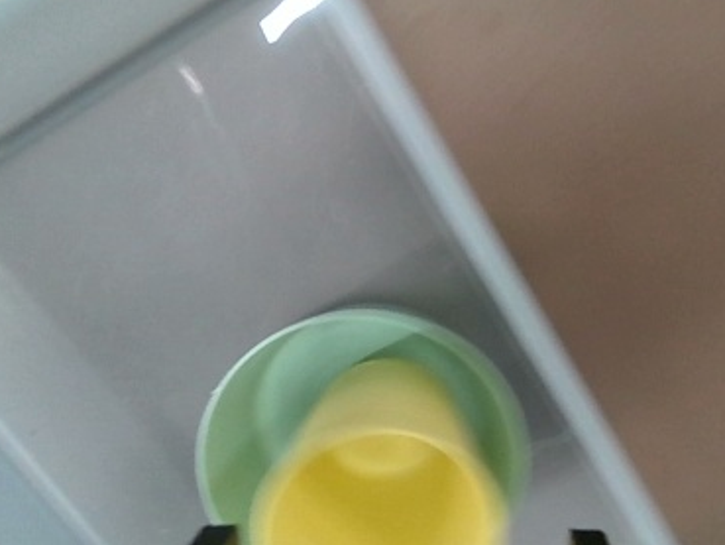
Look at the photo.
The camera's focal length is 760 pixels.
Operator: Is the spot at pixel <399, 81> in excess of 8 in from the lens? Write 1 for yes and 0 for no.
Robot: 1
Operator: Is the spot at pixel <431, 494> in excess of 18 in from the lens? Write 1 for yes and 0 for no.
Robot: 0
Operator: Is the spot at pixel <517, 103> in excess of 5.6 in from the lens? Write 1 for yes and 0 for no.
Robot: 1
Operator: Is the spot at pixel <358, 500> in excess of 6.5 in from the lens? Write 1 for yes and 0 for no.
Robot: 1
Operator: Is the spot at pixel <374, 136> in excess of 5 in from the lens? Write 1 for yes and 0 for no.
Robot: 1
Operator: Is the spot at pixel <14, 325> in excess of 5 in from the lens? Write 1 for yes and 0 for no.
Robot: 1
